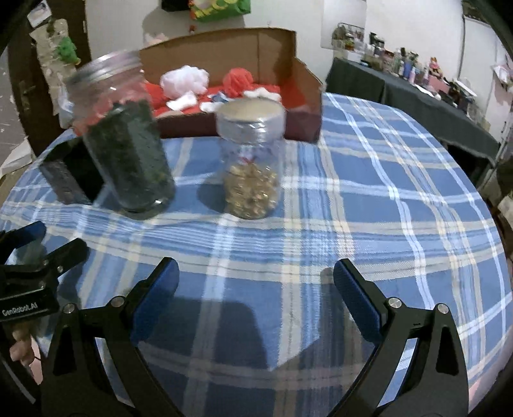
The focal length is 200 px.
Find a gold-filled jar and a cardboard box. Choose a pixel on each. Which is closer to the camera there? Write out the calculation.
Gold-filled jar: at (250, 125), depth: about 9.5 cm
Cardboard box: at (266, 51), depth: about 32.5 cm
Comparison: 9.5 < 32.5
Closer: gold-filled jar
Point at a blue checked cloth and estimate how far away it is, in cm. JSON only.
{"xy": [257, 333], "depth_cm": 9.2}
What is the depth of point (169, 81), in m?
0.278
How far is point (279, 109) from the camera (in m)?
0.102
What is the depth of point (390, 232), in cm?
13.0
